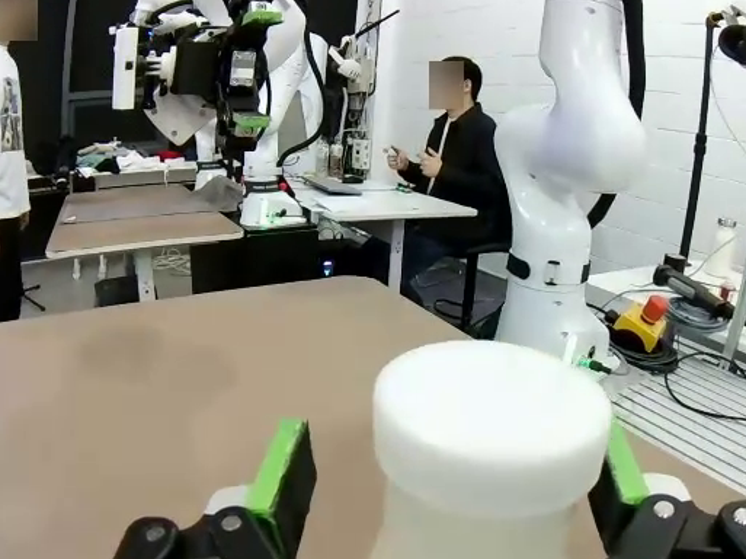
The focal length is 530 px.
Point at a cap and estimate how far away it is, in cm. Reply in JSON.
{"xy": [500, 437], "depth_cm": 8.8}
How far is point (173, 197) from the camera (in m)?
1.938
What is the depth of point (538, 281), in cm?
68.9
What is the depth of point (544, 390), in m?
0.103
